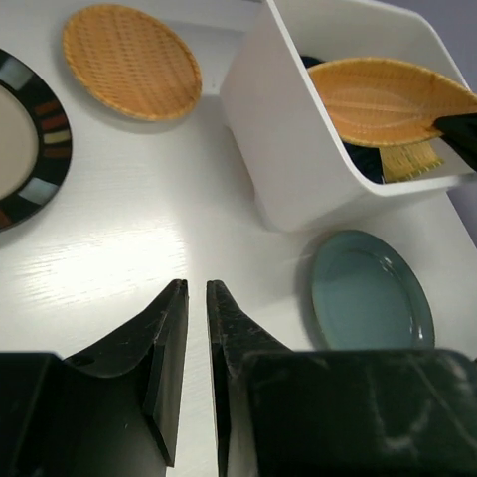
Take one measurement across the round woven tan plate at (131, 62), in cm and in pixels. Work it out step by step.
Actual size ≈ 17.4 cm
Edges: (65, 29), (199, 96)
Apparent size = √((199 − 65)² + (96 − 29)²) = 150 px
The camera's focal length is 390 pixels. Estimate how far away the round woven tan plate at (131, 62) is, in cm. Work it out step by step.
Depth = focal length × actual size ÷ apparent size = 390 × 17.4 ÷ 150 = 45.2 cm
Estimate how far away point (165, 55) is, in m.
0.515
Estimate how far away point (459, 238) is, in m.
0.699
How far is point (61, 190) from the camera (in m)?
0.392
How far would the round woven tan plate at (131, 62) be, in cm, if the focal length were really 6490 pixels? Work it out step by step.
Depth = focal length × actual size ÷ apparent size = 6490 × 17.4 ÷ 150 = 752.8 cm
